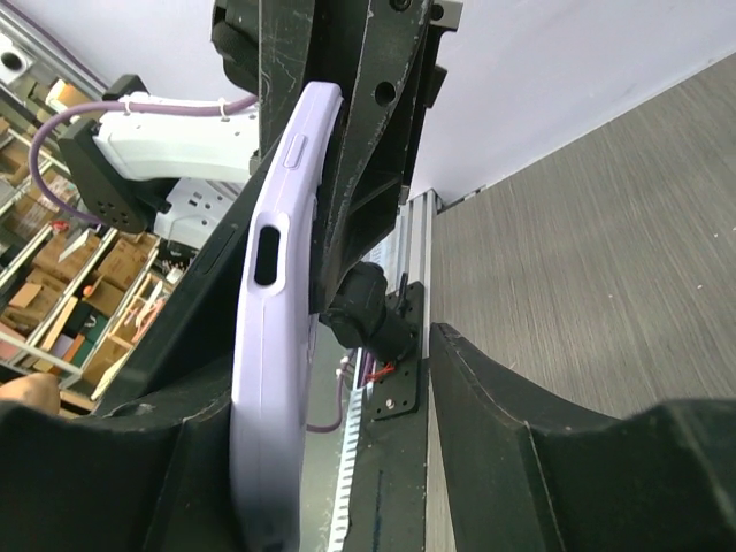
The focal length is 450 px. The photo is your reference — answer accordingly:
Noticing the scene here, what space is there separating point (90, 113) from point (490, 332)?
0.446 metres

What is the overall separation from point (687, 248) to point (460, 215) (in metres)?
0.321

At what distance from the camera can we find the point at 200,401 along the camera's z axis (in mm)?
79

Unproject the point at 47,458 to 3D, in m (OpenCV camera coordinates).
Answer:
(-0.029, 0.016, 0.040)

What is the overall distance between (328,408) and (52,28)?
2.227ft

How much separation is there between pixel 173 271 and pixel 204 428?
3796mm

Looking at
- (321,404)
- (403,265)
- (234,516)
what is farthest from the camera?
(403,265)

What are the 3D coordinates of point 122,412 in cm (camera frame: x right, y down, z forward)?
(-4.0, 2.2, 7.3)

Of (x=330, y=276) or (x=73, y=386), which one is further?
(x=73, y=386)

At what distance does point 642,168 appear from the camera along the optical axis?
1.650 ft

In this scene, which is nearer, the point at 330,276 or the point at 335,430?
the point at 330,276

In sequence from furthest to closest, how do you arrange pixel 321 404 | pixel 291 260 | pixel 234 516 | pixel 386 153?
pixel 321 404 > pixel 386 153 > pixel 291 260 > pixel 234 516

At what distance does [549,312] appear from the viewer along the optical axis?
47.6cm

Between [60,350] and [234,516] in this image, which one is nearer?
[234,516]

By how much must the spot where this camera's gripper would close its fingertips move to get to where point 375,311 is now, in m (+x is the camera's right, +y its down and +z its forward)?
(0.009, 0.023, 0.368)

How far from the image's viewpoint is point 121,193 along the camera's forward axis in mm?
400

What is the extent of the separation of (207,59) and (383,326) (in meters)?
0.464

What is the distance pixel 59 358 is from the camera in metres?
3.202

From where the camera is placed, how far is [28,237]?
3.349 metres

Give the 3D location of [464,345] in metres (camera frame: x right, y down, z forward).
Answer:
(0.024, 0.018, 0.116)

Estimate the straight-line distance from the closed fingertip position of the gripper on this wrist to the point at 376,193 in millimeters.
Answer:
63

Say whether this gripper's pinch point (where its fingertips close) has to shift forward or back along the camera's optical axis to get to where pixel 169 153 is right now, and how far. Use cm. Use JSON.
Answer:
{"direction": "forward", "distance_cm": 21.0}

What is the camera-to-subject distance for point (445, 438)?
11.6cm

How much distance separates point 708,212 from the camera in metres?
0.419

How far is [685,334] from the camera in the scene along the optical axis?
14.62 inches

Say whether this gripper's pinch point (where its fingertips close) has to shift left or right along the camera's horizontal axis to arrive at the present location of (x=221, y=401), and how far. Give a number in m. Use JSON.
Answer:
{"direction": "left", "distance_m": 0.024}

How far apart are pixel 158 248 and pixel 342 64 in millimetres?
3744
